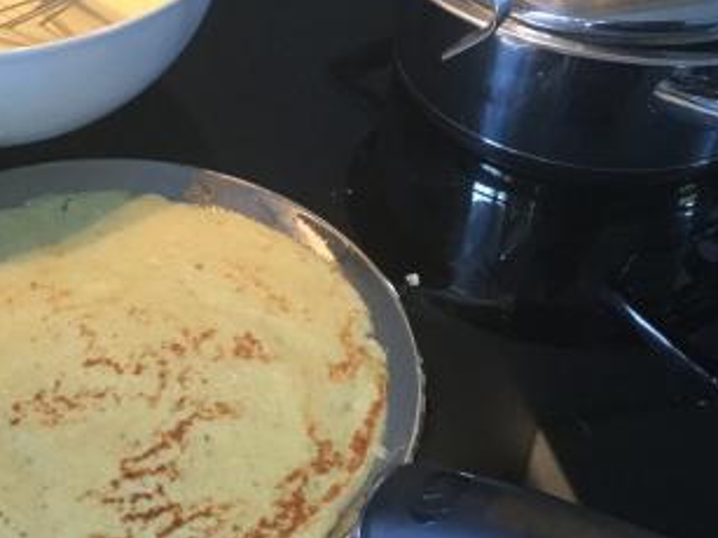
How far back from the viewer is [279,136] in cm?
83

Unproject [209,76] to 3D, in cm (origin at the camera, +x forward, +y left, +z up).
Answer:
(88, 11, 14)

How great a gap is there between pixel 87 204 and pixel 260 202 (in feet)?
0.35

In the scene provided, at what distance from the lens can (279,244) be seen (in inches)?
28.7

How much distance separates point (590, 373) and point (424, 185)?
0.58 ft

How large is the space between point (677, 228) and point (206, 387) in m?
0.33

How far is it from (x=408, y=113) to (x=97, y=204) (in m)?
0.24

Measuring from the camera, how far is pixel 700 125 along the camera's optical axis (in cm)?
67

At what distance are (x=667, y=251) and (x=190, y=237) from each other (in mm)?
296

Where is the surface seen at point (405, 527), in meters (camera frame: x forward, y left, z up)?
(0.52, -0.02, -0.11)

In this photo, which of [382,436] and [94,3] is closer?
[382,436]

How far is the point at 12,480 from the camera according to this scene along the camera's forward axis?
60 centimetres

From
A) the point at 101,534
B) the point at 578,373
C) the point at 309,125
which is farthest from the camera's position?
the point at 309,125

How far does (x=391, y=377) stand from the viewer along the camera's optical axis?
0.66 m

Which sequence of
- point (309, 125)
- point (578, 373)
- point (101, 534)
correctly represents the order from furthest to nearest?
point (309, 125) → point (578, 373) → point (101, 534)

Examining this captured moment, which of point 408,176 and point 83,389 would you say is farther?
point 408,176

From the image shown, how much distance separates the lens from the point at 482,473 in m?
0.64

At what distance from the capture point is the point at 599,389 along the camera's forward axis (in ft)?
2.27

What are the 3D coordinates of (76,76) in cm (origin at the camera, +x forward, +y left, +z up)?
(68, 16, 11)

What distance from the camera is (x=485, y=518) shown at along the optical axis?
51cm

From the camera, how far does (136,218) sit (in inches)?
29.0

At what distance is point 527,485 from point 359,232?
0.21m
